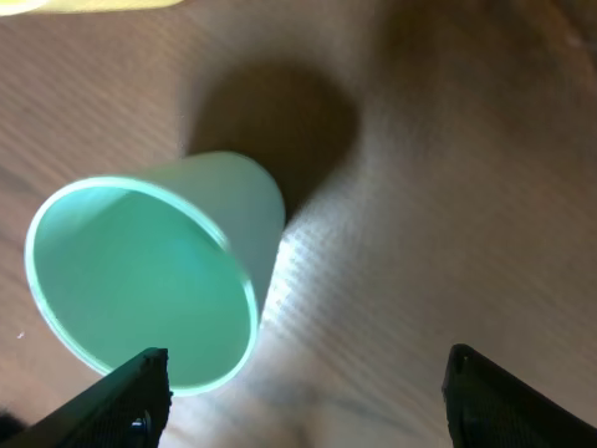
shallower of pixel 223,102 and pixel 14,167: pixel 223,102
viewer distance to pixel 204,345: 6 inches
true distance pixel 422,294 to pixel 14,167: 9 inches
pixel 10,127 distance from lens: 8 inches
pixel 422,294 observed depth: 8 inches
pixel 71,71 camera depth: 8 inches
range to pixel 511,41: 6 inches
